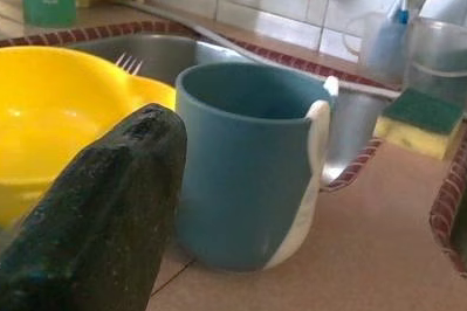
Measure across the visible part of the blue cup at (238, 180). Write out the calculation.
Real span ≈ 11.4 cm
Endpoints: (222, 267), (261, 63)
Span in pixels = √((261 - 222)² + (267 - 63)²) = 208 px
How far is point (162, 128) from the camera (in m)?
0.088
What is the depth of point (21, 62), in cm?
26.8
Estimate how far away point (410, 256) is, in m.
0.287
